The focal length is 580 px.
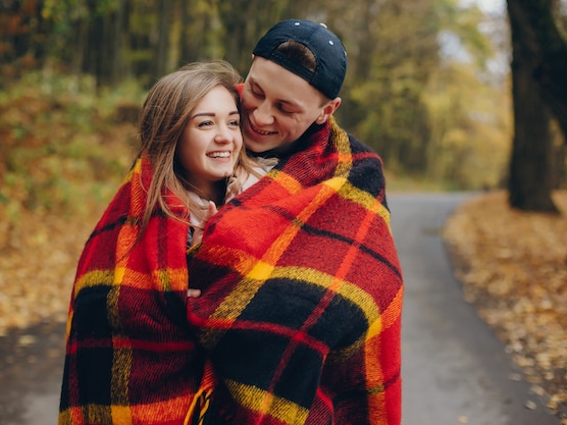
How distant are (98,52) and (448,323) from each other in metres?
17.4

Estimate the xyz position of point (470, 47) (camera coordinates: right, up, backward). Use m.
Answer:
(7.21, 6.36, -22.32)

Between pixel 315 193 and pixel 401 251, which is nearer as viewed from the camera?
pixel 315 193

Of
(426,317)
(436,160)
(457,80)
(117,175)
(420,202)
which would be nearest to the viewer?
(426,317)

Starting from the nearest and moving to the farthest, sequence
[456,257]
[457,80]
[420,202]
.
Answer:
[456,257]
[420,202]
[457,80]

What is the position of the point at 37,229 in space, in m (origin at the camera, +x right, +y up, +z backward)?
(-3.70, -0.26, -8.66)

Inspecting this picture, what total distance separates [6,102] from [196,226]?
7819 mm

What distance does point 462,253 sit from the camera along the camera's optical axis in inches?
418

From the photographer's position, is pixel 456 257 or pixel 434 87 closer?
pixel 456 257

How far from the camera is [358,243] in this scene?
1989 millimetres

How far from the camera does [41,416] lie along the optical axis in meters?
3.96

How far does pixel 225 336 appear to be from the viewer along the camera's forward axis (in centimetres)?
176

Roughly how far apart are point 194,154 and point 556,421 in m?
3.45

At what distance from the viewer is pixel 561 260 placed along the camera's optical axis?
8.71 meters

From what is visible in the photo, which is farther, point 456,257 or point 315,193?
point 456,257

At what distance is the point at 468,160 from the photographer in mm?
42691

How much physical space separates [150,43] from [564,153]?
19002mm

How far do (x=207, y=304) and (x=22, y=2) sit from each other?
7948 mm

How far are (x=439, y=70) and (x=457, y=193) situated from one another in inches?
485

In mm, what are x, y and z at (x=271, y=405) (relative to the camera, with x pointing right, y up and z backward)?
(-37, -604, -1810)

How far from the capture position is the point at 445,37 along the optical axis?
77.8 feet

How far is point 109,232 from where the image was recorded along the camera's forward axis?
2.11 metres

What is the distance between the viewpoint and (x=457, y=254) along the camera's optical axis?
1051cm
